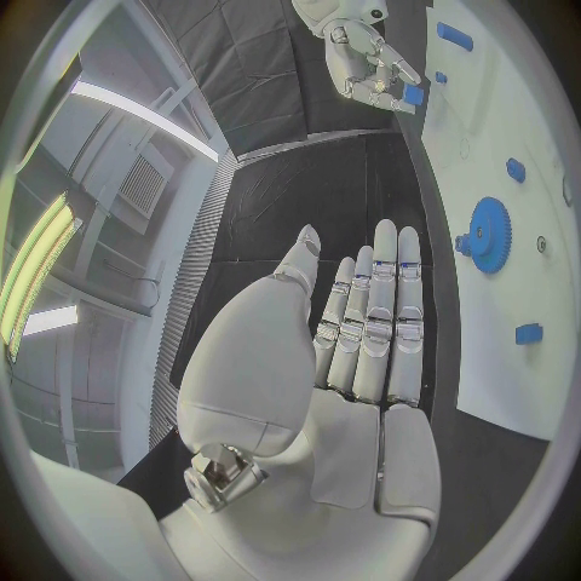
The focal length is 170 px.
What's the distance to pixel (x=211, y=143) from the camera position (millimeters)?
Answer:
1835 mm
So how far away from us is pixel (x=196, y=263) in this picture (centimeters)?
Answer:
114.6 cm
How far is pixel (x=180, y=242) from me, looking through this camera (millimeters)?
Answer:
1313 mm
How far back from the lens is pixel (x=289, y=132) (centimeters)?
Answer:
100.5 cm
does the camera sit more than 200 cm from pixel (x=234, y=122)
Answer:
No
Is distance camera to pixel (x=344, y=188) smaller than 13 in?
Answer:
No
